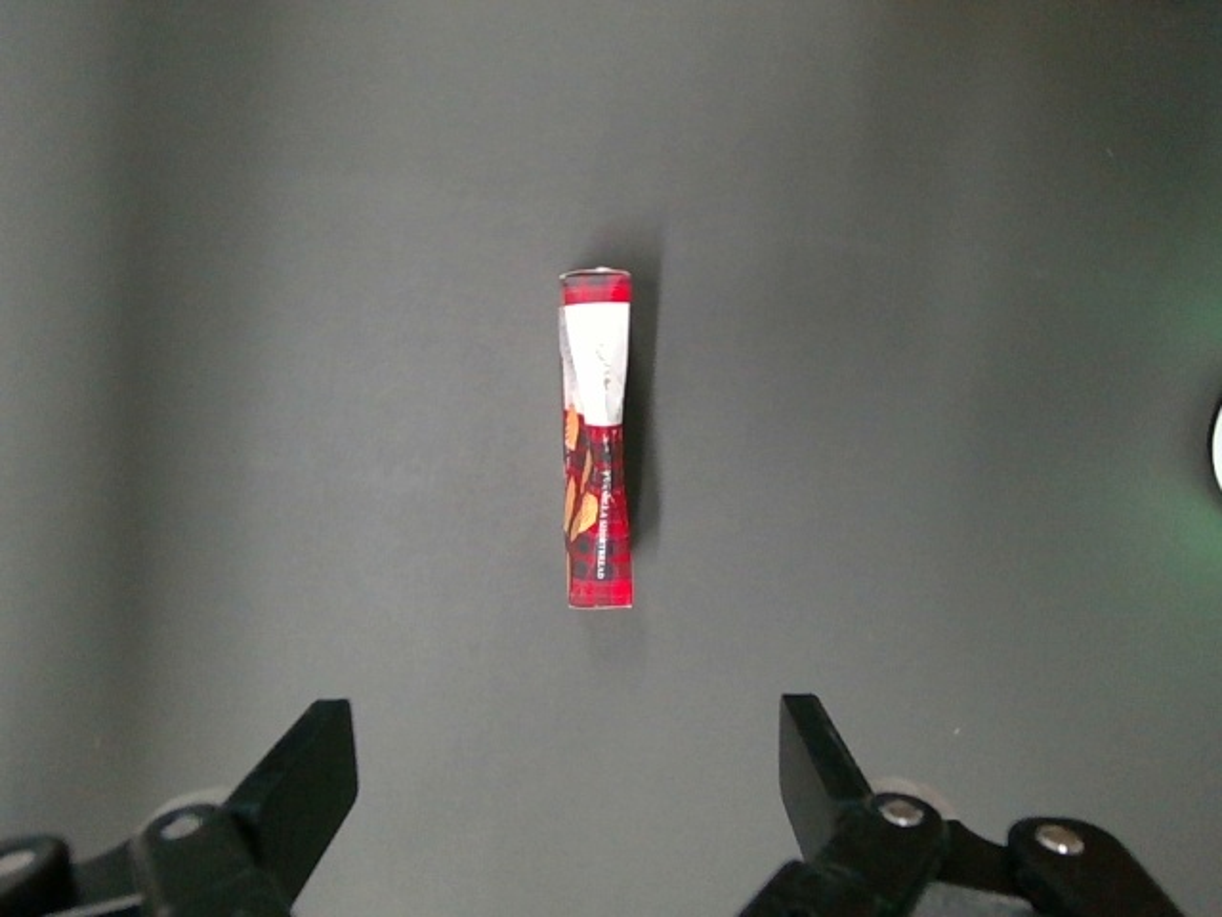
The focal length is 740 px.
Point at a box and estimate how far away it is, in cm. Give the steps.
Position in the image: (596, 459)
Opposite edges: (594, 270), (596, 608)
Size in pixels = √((596 − 594)² + (608 − 270)²) = 338 px
Actual size ≈ 20.8 cm
Depth = focal length × actual size ÷ size in pixels = 740 × 20.8 ÷ 338 = 45.5 cm
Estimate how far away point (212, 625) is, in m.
0.571
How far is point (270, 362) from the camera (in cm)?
53.6
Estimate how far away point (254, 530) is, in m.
0.558
